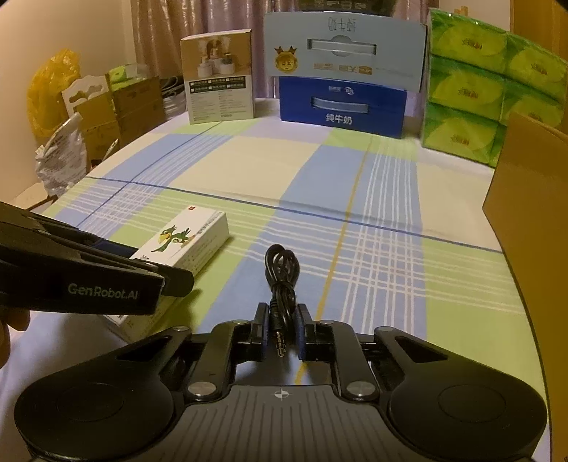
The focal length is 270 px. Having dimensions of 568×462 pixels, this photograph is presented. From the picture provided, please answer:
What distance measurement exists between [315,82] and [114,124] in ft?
2.996

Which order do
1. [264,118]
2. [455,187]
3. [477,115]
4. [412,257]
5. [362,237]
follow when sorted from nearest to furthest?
[412,257], [362,237], [455,187], [477,115], [264,118]

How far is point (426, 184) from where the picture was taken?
1.003 feet

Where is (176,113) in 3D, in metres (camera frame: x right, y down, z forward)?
(-0.592, -0.658, 1.331)

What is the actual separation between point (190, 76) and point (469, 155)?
520mm

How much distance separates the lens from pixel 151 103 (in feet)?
3.633

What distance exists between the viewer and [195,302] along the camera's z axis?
179mm

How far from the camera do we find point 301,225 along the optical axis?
24.8 cm

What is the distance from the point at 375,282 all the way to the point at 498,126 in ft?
1.228

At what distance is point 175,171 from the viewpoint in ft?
1.125

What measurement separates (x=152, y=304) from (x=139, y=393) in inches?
2.56

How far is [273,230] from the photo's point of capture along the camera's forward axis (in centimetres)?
24.2

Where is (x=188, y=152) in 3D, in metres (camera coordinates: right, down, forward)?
(-0.146, -0.123, 0.390)

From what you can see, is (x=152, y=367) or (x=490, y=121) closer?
(x=152, y=367)

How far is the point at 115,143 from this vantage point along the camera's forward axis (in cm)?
93.4

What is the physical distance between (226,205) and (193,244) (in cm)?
9.5

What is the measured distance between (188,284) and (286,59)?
41.9cm

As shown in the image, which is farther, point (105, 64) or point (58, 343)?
point (105, 64)

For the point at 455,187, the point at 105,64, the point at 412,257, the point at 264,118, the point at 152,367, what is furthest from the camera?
the point at 105,64

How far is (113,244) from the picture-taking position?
0.165 m

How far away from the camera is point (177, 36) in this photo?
1.265 metres

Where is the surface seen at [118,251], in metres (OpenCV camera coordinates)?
(-0.117, 0.013, 0.166)

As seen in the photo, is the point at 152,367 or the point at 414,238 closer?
the point at 152,367
